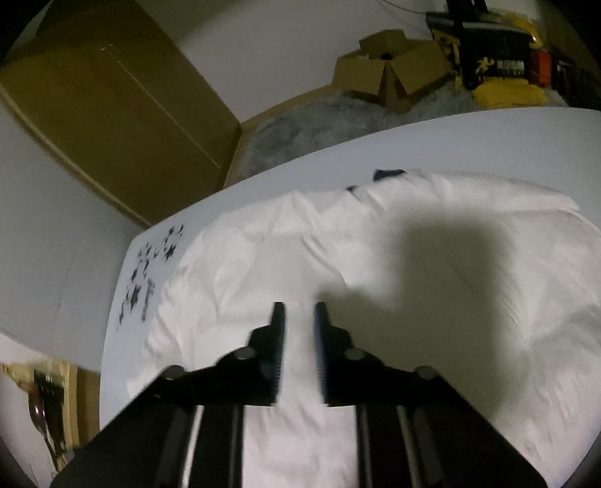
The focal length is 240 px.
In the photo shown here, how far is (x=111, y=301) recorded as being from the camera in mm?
525

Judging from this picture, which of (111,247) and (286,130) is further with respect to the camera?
(286,130)

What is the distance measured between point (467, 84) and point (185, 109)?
1516 mm

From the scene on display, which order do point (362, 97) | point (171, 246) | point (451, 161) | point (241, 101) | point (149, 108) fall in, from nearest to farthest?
point (451, 161) < point (171, 246) < point (149, 108) < point (362, 97) < point (241, 101)

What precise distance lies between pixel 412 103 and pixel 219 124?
3.601 feet

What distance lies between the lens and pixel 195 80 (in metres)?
1.104

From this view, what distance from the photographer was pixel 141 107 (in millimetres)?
738

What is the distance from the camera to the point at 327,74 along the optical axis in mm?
1223

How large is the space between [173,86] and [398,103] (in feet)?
3.788

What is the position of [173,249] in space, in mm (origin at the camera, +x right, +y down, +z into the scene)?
(-283, 11, 470)

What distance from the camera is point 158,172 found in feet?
2.640

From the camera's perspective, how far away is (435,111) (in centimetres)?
81.4

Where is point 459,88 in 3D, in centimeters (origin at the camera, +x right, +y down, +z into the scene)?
(82.7, -82.3, 81.0)

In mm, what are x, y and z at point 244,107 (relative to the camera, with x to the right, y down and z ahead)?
(-393, -964, 1426)

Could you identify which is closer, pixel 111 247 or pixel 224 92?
pixel 111 247

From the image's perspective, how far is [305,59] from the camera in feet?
3.725

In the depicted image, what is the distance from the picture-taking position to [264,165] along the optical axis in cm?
116.8

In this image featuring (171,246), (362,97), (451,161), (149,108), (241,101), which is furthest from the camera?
(241,101)

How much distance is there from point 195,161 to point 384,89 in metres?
0.938

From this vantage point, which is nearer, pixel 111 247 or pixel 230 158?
pixel 111 247

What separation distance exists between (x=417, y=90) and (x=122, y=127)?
4.066 feet

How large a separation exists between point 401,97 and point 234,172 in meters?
0.963

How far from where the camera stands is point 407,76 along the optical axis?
0.731 m
